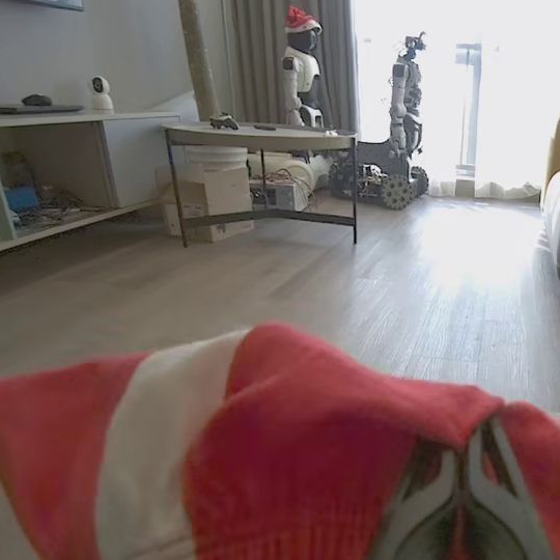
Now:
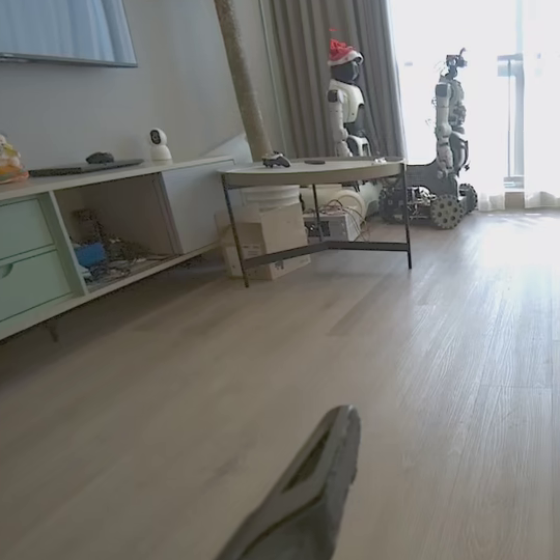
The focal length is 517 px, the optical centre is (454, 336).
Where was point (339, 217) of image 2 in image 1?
[287, 186]
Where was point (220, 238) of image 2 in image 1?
[160, 194]
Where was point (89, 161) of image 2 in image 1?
[25, 102]
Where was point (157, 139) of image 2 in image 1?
[99, 87]
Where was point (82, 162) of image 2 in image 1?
[18, 103]
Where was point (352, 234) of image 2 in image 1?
[298, 205]
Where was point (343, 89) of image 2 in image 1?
[299, 58]
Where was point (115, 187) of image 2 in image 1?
[52, 131]
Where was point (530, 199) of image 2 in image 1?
[480, 189]
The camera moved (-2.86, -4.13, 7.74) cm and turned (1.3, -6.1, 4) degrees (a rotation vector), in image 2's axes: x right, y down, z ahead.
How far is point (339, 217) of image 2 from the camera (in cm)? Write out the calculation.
In image 1: (287, 186)
Lens distortion: small
Without the rotation = (287, 186) rotated by (-1.3, 6.1, -4) degrees = (338, 212)
Disparity in y = 212 − 217 = -5 px, too small to triangulate
Depth ≈ 292.1 cm
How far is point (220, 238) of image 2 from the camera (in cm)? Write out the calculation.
In image 1: (160, 194)
Lens distortion: small
Without the rotation = (160, 194) rotated by (-1.3, 6.1, -4) degrees = (222, 231)
Disparity in y = 231 − 238 = -7 px, too small to triangulate
Depth ≈ 239.8 cm
